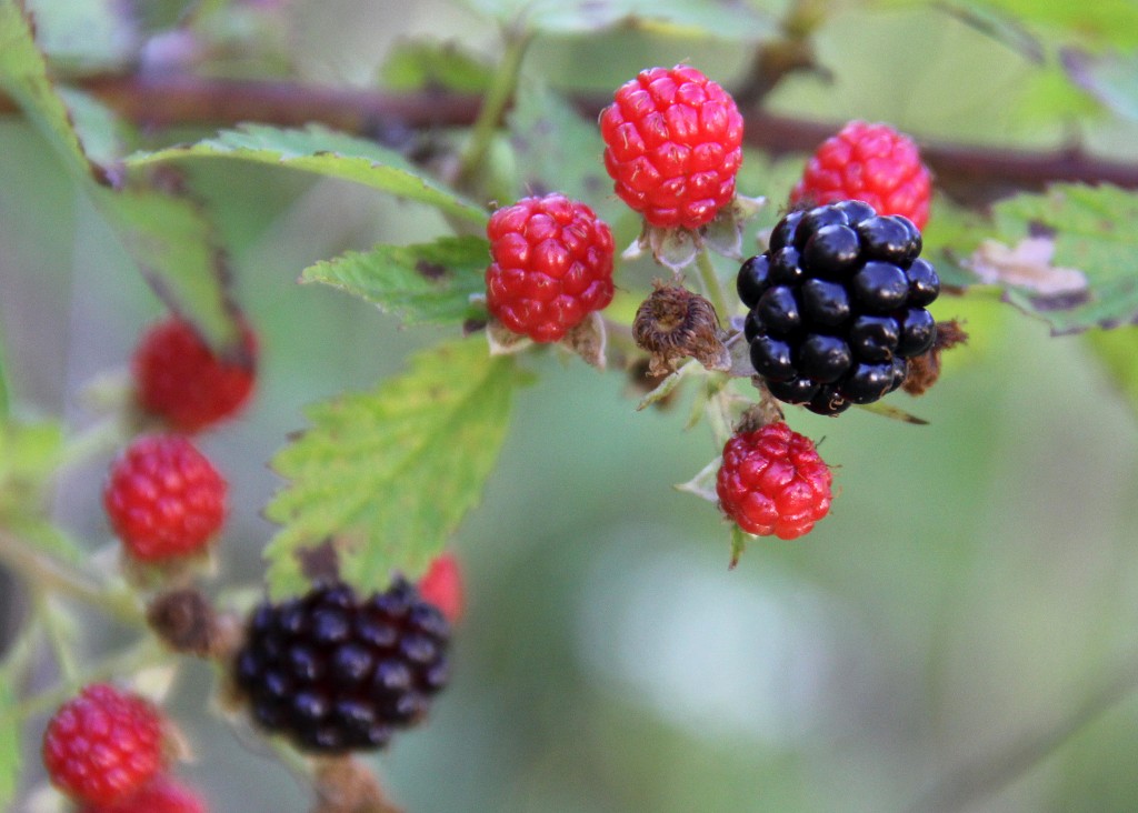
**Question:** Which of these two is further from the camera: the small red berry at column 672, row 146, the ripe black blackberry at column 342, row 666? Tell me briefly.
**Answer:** The more distant is the ripe black blackberry.

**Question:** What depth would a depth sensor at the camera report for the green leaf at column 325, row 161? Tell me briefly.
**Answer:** 0.141m.

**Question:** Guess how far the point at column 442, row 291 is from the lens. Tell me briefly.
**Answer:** That's 0.147m.

